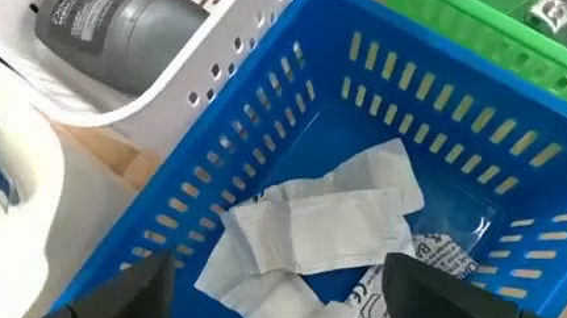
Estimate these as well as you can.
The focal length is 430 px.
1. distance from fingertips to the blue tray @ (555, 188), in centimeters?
9.7
